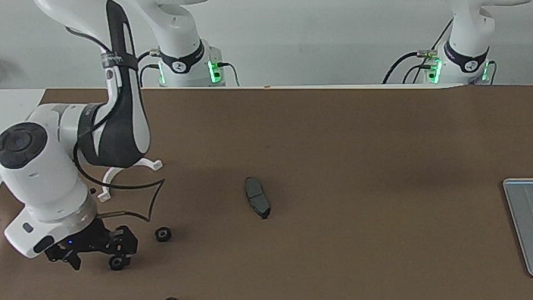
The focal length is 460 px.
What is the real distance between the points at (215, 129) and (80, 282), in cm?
45.4
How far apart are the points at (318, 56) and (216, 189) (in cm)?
106.7
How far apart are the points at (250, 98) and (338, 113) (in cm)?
23.8
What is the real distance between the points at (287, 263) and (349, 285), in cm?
13.4
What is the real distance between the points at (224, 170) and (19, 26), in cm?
127.9
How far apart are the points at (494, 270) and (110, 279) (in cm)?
76.8
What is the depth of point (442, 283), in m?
0.927
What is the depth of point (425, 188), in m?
1.064
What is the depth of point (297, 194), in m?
1.047
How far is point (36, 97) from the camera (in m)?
1.209
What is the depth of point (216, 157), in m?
1.105
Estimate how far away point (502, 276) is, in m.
0.938
